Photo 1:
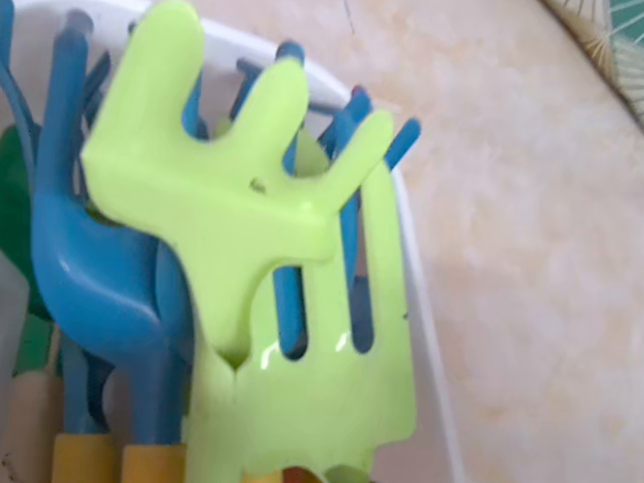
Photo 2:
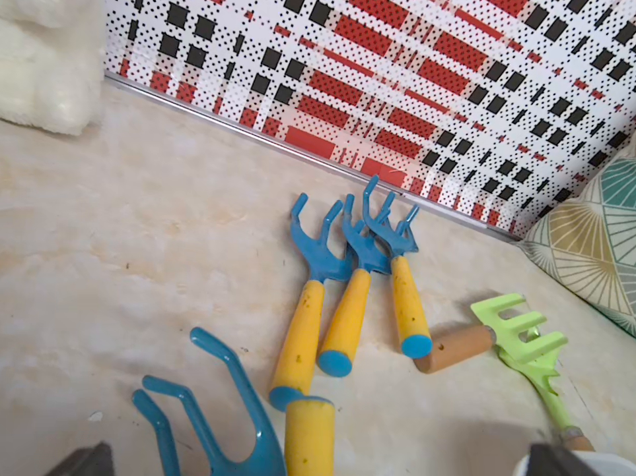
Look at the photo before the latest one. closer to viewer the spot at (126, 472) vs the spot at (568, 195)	the spot at (126, 472)
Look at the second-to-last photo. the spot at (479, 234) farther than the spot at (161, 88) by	259 mm
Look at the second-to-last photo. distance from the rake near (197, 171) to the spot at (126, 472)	76 mm
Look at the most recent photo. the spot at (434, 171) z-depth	639 mm
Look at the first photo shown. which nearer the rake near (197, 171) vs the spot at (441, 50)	the rake near (197, 171)
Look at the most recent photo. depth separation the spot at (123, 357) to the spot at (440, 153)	349 mm
